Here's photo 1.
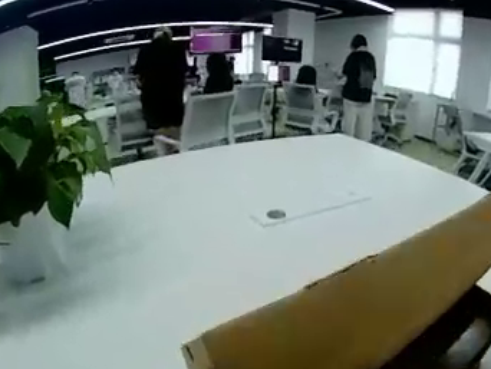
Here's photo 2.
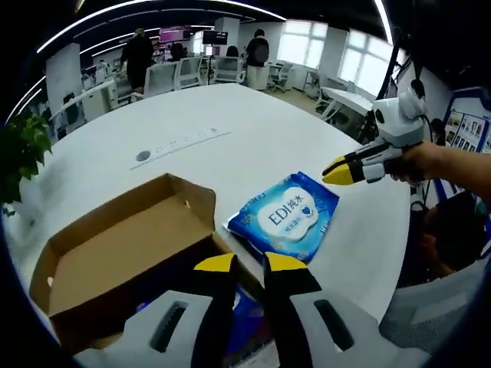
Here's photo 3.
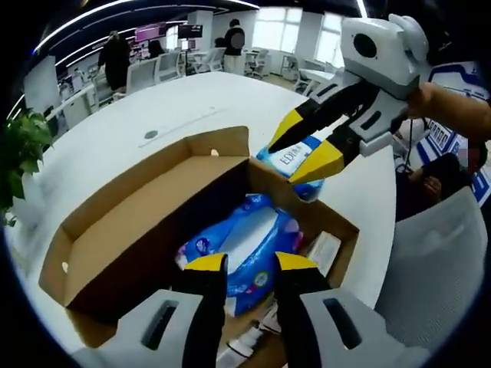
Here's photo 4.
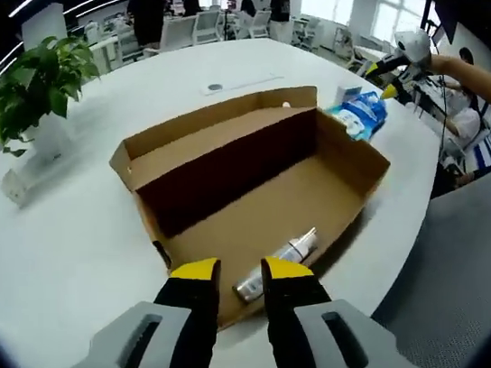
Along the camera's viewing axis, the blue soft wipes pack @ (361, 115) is 15.1 in out.
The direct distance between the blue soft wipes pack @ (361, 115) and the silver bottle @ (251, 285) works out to 17.4 in.
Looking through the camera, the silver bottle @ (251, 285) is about 7.1 in away.
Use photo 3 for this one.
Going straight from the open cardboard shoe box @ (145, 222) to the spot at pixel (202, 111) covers 16.2 in.
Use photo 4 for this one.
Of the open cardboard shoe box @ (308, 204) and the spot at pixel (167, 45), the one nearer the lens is the open cardboard shoe box @ (308, 204).
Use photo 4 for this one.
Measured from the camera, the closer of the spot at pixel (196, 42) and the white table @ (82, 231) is the white table @ (82, 231).
